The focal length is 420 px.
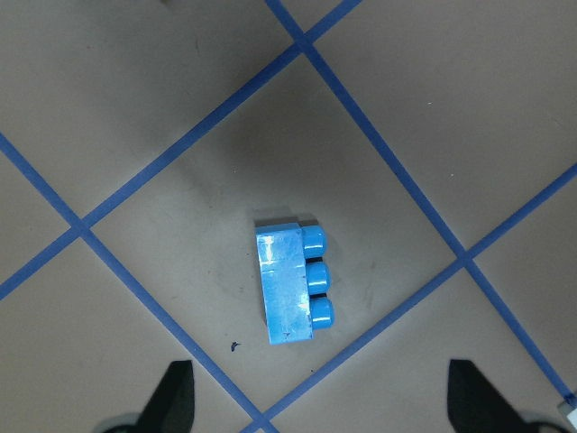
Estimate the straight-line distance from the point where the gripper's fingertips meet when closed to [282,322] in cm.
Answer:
18.7

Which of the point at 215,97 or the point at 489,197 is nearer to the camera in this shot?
the point at 215,97

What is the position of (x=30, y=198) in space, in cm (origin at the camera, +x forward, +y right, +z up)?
(33.9, -21.2, 1.6)

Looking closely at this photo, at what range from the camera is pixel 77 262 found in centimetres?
35.1

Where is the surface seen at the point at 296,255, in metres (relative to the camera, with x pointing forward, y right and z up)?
(0.336, 0.004, -0.030)

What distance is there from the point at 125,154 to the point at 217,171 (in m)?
0.075

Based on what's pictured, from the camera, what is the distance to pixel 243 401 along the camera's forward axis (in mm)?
385

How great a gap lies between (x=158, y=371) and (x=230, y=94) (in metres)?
0.249

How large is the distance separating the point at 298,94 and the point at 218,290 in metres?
0.181

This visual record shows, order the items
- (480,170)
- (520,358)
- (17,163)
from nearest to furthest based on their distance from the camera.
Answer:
(17,163) < (480,170) < (520,358)

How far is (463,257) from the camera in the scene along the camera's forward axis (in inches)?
14.99

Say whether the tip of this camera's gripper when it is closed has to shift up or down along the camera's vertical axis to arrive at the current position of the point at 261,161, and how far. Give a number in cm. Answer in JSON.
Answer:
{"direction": "up", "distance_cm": 10.5}

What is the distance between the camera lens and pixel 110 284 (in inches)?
14.02

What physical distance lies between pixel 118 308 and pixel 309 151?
21.2 cm

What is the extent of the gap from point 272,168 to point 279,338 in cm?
14.2

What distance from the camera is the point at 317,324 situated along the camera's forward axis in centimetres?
35.2

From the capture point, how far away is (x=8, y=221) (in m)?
0.341

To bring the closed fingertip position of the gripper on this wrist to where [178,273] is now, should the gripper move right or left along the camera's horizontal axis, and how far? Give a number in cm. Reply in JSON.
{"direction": "left", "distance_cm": 10.9}

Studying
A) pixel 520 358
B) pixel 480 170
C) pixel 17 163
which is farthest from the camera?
pixel 520 358

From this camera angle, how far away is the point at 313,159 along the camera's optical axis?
0.356 meters

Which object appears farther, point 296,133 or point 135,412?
point 135,412

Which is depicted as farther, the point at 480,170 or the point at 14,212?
the point at 480,170

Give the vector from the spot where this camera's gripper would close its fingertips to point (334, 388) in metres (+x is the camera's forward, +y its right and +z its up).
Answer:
(0.230, 0.029, -0.101)

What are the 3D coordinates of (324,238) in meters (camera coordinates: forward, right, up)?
(0.344, 0.027, -0.017)

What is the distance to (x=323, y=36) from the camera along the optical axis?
13.45 inches

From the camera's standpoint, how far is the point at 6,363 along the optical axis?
35.8 centimetres

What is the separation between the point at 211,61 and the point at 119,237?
16.4 cm
